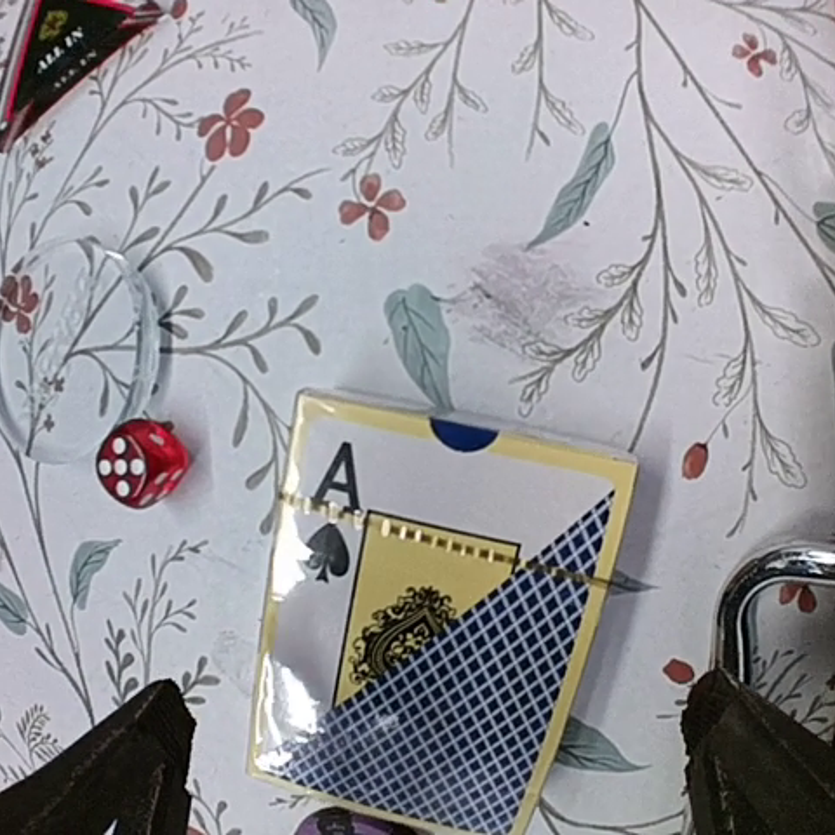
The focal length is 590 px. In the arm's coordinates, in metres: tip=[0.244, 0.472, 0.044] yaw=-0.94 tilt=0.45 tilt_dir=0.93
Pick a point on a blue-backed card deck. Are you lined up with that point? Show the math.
Blue-backed card deck: at (435, 627)
Where the gripper would land: (448, 684)
Offset right in the image: about -0.002 m
Offset up in the image: about 0.013 m
Image right, in the arm's axes = (cos(yaw), sin(yaw)) = (cos(-0.94), sin(-0.94)) = (0.590, -0.808)
Image up, in the arm's axes = (-sin(yaw), cos(yaw)) = (0.808, 0.590)
Move = offset right * image right + offset up * image up = -0.002 * (0.590, -0.808) + 0.013 * (0.808, 0.590) = (0.009, 0.009) m
Goal = tip + move = (0.244, 0.472) + (0.009, 0.009) = (0.253, 0.481) m
Distance to move = sqrt(0.009^2 + 0.009^2) = 0.013 m
Lined up (within 0.02 m)? 0.013 < 0.02, so yes
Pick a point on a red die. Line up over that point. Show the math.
Red die: at (141, 461)
Where the gripper would land: (448, 684)
Offset right in the image: about -0.068 m
Offset up in the image: about 0.043 m
Image right, in the arm's axes = (cos(yaw), sin(yaw)) = (cos(-0.94), sin(-0.94)) = (0.590, -0.808)
Image up, in the arm's axes = (-sin(yaw), cos(yaw)) = (0.808, 0.590)
Move = offset right * image right + offset up * image up = -0.068 * (0.590, -0.808) + 0.043 * (0.808, 0.590) = (-0.005, 0.080) m
Goal = tip + move = (0.244, 0.472) + (-0.005, 0.080) = (0.239, 0.552) m
Distance to move = sqrt((-0.005)^2 + 0.080^2) = 0.080 m
Lined up before the move (within 0.02 m)? 0.080 >= 0.02, so no
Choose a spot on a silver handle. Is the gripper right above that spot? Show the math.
Silver handle: at (811, 567)
Where the gripper would land: (448, 684)
Offset right in the image: about 0.073 m
Offset up in the image: about 0.021 m
Image right, in the arm's axes = (cos(yaw), sin(yaw)) = (cos(-0.94), sin(-0.94)) = (0.590, -0.808)
Image up, in the arm's axes = (-sin(yaw), cos(yaw)) = (0.808, 0.590)
Move = offset right * image right + offset up * image up = 0.073 * (0.590, -0.808) + 0.021 * (0.808, 0.590) = (0.060, -0.047) m
Goal = tip + move = (0.244, 0.472) + (0.060, -0.047) = (0.304, 0.425) m
Distance to move = sqrt(0.060^2 + (-0.047)^2) = 0.076 m
Lined up (within 0.02 m)? 0.076 >= 0.02, so no
